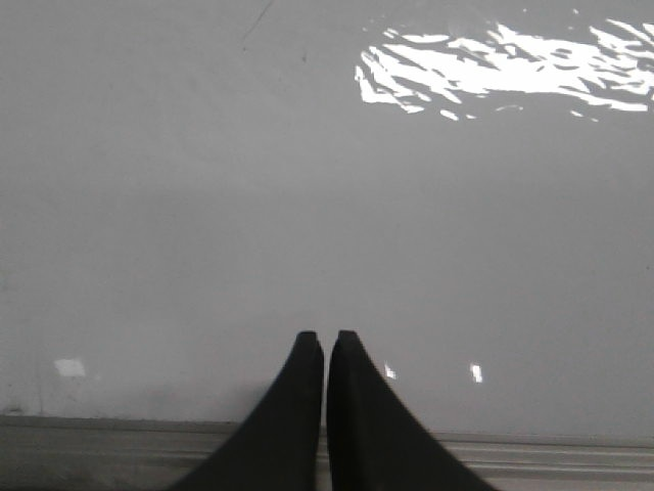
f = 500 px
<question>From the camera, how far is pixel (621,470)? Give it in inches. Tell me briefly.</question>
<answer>Pixel (621,470) is at a depth of 5.7 in.</answer>
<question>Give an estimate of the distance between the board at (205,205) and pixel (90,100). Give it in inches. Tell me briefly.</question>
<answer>The actual distance between the board at (205,205) and pixel (90,100) is close to 2.0 in.</answer>
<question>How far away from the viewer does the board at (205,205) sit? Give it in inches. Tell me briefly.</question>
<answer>The range from the camera to the board at (205,205) is 6.3 in.</answer>
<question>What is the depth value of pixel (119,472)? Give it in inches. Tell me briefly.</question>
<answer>Seen from the camera, pixel (119,472) lies at a depth of 5.5 in.</answer>
